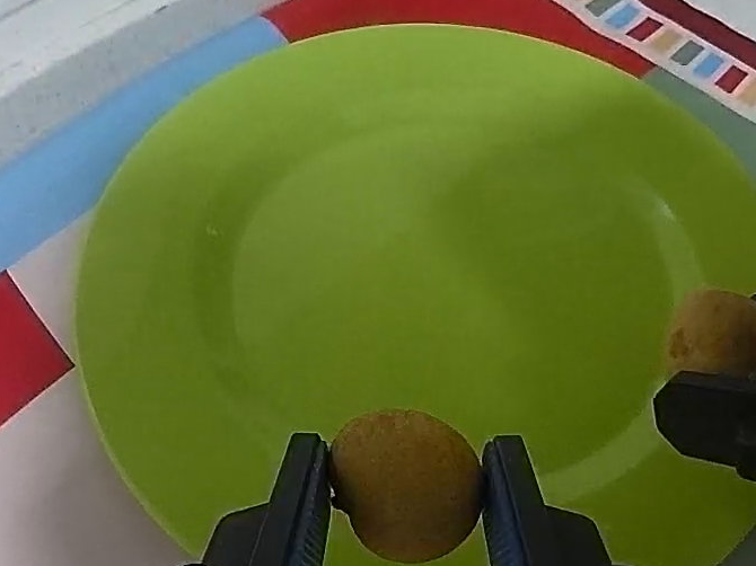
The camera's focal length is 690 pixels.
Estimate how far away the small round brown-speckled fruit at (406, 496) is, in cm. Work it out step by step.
Actual span ≈ 2.5 cm
Edge pixels: (406, 410), (406, 562)
Apparent span = 562 - 410 = 152 px
Depth = focal length · actual span / apparent span = 690 · 2.5 / 152 = 11.3 cm
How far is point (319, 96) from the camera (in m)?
0.24
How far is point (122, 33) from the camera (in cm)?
22.1
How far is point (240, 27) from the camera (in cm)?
25.4
